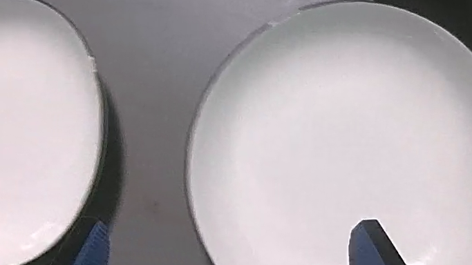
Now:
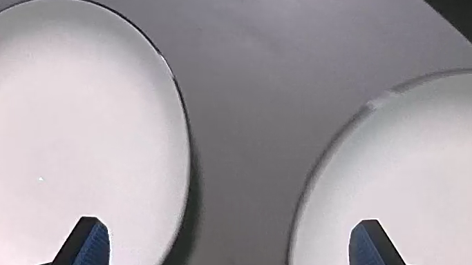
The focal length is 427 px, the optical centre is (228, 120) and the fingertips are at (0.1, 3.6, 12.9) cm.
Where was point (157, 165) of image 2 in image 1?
[80, 134]
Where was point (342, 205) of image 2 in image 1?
[239, 145]
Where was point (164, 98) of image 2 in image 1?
[82, 71]
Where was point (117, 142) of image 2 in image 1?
[51, 118]
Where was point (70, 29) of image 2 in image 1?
[10, 22]
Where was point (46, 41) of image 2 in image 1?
out of view
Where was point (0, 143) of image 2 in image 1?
out of view
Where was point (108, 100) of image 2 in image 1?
[43, 82]
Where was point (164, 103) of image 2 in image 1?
[83, 76]
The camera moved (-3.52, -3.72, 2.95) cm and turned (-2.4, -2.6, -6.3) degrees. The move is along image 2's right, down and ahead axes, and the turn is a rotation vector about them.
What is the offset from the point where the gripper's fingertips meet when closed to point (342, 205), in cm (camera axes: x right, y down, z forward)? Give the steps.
Same point in image 1: (239, 145)
Lens distortion: small
With the camera's turn undone = (239, 145) rotated by (2.4, 2.6, 6.3) degrees = (257, 129)
Disparity in x = 257 - 342 = -85 px
Pixels from centre = 257 - 228 = 29 px
Depth = (focal length * move right - pixels from centre * move ahead) / disparity = (427 * (-3.52) - 29 * 2.95) / (-85) = (-1503.04 - 85.55) / (-85) = -1588.59 / (-85) = 18.7 cm
Right of the camera ≈ 5.2 cm
Down from the camera ≈ 3.9 cm
From the fingertips = (right, down, depth) - fingertips = (5.2, 3.9, 18.7) - (0.1, 3.6, 12.9) = (5.1, 0.3, 5.8) cm
Would the fingertips close on that exact spot? no
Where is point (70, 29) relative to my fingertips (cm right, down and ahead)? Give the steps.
Same point in image 1: (10, 22)
Lens distortion: too large to triangulate
Depth ≈ 21.3 cm
Right of the camera ≈ -8.4 cm
Down from the camera ≈ -4.9 cm
From the fingertips = (right, down, depth) - fingertips = (-8.4, -4.9, 21.3) - (0.1, 3.6, 12.9) = (-8.5, -8.5, 8.4) cm
Would the fingertips close on that exact spot? no
